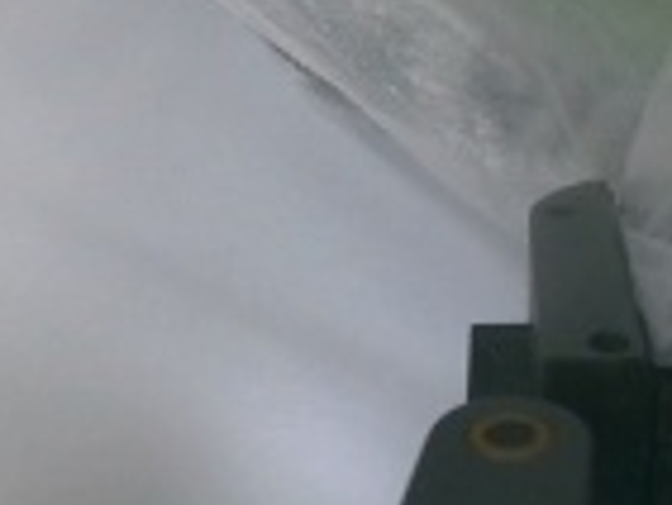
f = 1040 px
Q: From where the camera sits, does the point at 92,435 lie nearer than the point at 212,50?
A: yes
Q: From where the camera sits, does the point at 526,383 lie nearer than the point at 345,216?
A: yes
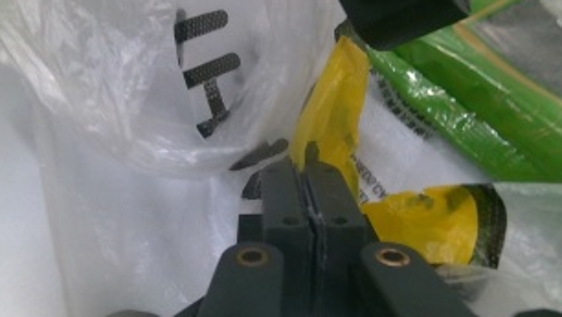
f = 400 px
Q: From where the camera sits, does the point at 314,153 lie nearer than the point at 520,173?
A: yes
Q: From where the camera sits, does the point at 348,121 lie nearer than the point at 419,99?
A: yes
